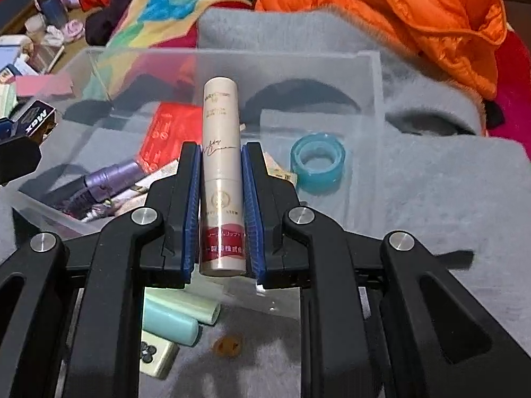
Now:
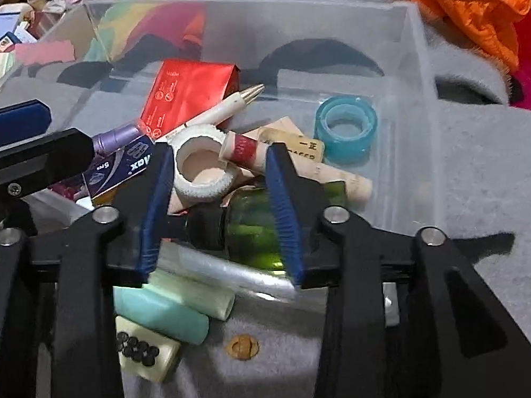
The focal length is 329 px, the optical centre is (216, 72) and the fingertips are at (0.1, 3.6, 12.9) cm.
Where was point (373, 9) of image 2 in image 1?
[340, 57]
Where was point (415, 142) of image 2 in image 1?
[379, 173]
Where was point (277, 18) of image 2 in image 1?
[261, 61]
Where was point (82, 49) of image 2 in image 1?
[81, 83]
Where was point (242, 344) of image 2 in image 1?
[226, 344]
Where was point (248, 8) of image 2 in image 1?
[234, 53]
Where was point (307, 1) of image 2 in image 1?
[287, 46]
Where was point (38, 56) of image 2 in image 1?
[39, 90]
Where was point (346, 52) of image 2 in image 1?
[323, 91]
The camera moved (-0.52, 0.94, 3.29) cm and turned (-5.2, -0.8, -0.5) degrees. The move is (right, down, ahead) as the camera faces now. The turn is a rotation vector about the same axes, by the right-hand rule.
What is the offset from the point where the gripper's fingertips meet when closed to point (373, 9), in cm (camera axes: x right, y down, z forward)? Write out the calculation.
In image 1: (340, 57)
Lens distortion: too large to triangulate
Depth ≈ 17.5 cm
Right of the camera ≈ 9.2 cm
Down from the camera ≈ -3.7 cm
From the fingertips = (right, down, depth) - fingertips = (9.2, -3.7, 17.5) - (0.1, 3.6, 12.9) = (9.1, -7.3, 4.6) cm
If I closed now, would that point be between the fingertips? no
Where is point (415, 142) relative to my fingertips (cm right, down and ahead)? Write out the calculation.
In image 1: (379, 173)
Lens distortion: too large to triangulate
Depth ≈ 13.1 cm
Right of the camera ≈ 9.3 cm
Down from the camera ≈ 3.2 cm
From the fingertips = (right, down, depth) - fingertips = (9.3, 3.2, 13.1) - (0.1, 3.6, 12.9) = (9.2, -0.4, 0.2) cm
If I closed now, would that point be between the fingertips? no
